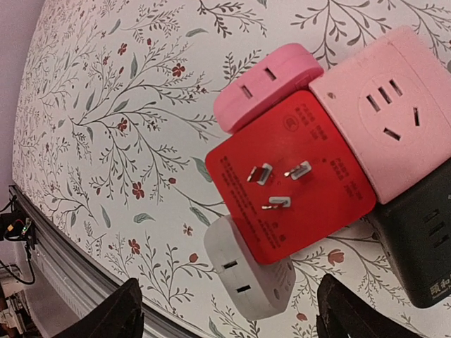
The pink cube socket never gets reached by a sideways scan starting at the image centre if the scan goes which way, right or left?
left
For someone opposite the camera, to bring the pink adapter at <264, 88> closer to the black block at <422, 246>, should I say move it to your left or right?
left
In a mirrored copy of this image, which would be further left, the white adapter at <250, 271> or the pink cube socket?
the pink cube socket
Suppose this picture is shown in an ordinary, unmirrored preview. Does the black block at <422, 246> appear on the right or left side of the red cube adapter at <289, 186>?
right
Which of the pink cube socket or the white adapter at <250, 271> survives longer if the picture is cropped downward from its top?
the white adapter
